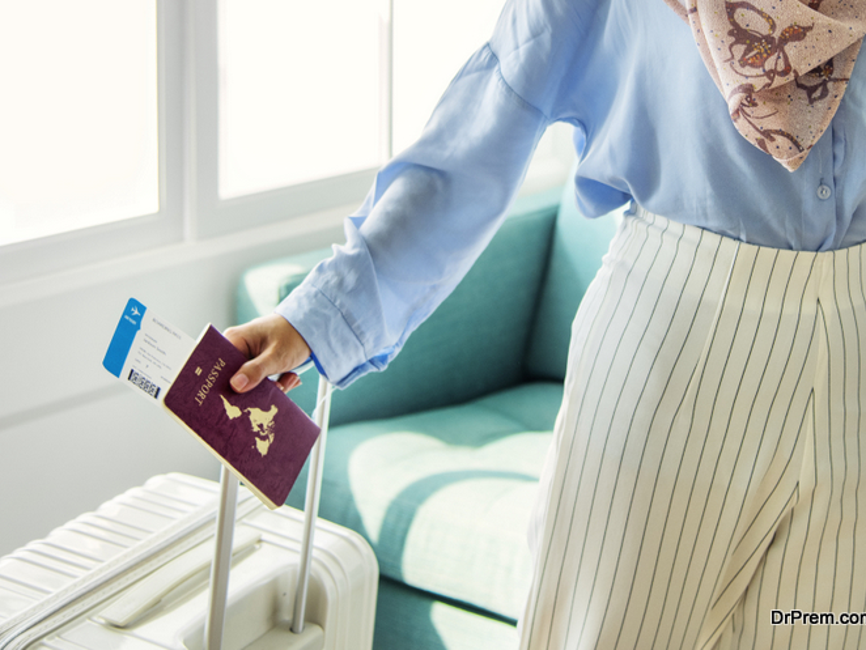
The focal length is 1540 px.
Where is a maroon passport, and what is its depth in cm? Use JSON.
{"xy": [242, 420], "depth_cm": 119.8}
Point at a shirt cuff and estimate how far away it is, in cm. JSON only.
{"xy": [326, 335], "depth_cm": 127.4}
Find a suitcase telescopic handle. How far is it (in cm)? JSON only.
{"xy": [311, 501], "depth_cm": 147.1}
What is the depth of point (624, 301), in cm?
125.7
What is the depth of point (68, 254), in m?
1.953
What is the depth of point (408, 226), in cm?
129.7
